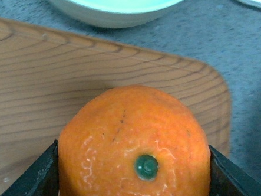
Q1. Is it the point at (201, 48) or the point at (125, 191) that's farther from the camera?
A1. point at (201, 48)

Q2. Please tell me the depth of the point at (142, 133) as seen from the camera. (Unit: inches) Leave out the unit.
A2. 3.2

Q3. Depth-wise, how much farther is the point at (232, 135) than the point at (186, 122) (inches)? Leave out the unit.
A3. 4.0

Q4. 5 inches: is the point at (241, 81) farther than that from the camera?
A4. yes

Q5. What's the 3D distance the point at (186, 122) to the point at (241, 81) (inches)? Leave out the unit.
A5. 5.4

